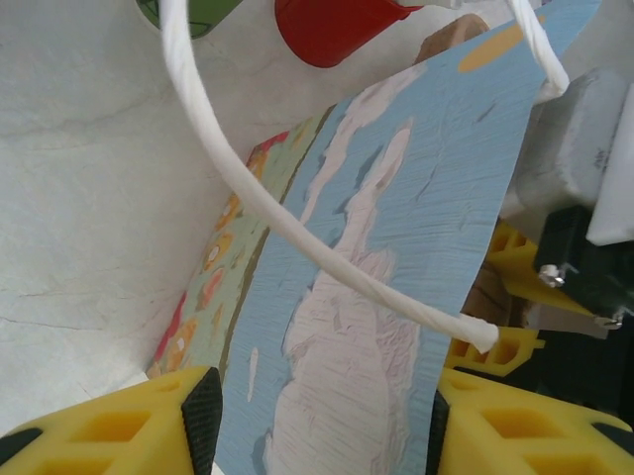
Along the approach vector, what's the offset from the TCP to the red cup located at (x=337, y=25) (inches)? about 12.0 in
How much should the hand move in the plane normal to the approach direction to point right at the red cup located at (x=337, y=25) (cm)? 2.2 cm to the right, 9.2 cm up
